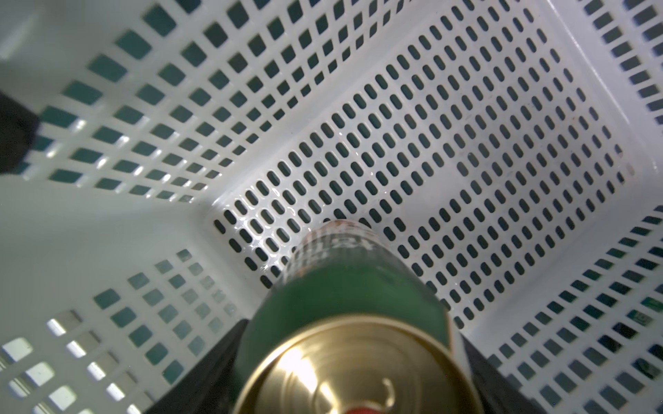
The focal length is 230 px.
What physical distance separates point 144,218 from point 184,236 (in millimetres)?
24

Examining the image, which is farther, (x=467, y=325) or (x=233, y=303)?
(x=467, y=325)

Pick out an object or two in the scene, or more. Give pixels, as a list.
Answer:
- green-white can (344,297)

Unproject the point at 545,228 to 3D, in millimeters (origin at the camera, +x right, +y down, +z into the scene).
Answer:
(154, 18, 172)

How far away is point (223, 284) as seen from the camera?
0.140 metres

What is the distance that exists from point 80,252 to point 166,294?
36mm

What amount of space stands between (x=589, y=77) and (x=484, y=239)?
0.440ft

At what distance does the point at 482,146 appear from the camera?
0.167 metres

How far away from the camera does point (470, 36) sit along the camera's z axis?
0.162 meters

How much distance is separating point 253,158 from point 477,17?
7.03 inches

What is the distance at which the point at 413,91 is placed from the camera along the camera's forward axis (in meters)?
0.161

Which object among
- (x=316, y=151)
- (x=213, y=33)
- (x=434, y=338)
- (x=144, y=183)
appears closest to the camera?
(x=434, y=338)

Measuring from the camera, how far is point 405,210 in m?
0.167

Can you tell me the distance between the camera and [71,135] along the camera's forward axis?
0.075m

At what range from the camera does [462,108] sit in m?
0.164

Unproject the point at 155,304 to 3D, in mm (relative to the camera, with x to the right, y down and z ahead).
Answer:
(-84, 44, 107)

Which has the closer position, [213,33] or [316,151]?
[213,33]

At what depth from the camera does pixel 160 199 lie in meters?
0.124
